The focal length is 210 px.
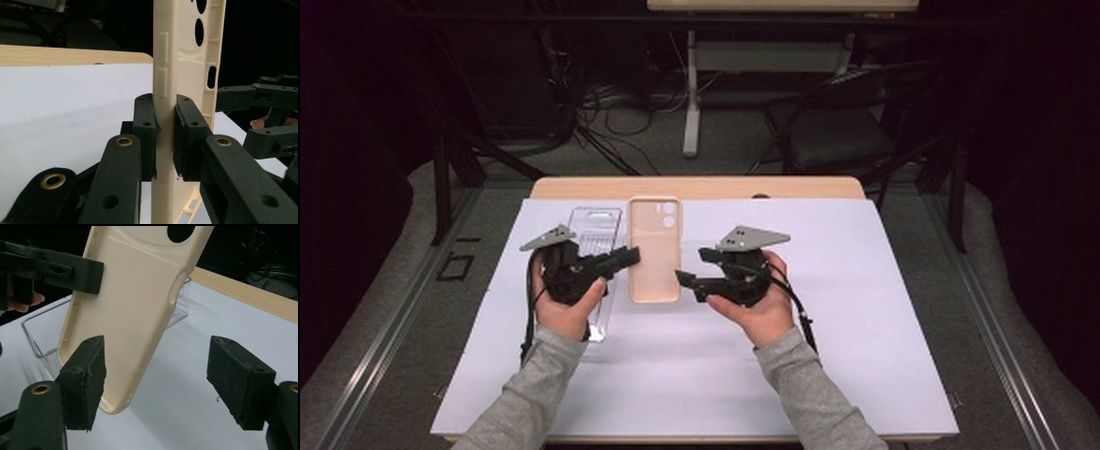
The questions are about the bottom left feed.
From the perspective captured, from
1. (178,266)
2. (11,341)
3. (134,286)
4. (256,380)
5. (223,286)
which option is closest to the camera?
(256,380)

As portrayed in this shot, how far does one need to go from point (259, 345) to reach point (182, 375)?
129 millimetres

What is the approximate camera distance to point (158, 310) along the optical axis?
11.8 centimetres

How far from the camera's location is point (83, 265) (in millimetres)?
138

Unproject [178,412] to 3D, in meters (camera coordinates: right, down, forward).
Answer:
(0.036, 0.090, 0.248)

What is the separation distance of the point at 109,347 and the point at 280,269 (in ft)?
6.420

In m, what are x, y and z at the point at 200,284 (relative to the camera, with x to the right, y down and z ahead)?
(0.112, -0.115, 0.452)

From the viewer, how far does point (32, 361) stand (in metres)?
0.329

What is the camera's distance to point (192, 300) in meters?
0.414

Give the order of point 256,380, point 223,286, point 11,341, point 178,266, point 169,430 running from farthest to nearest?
point 223,286 > point 11,341 > point 169,430 > point 178,266 > point 256,380

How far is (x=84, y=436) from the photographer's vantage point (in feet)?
0.772

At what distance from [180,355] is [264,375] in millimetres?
245

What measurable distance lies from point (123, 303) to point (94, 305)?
0.029m

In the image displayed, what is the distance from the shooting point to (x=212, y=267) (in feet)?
5.194

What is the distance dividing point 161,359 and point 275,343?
0.561 feet

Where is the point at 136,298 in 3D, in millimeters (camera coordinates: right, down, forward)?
(-8, -25, 130)

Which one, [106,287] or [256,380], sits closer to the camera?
[256,380]

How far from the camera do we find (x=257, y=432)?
8.83 inches

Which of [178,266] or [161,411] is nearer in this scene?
[178,266]

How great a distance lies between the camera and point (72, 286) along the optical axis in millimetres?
143

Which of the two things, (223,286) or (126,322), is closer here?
(126,322)

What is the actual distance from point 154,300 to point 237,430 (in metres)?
0.188

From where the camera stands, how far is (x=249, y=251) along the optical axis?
160.7 centimetres
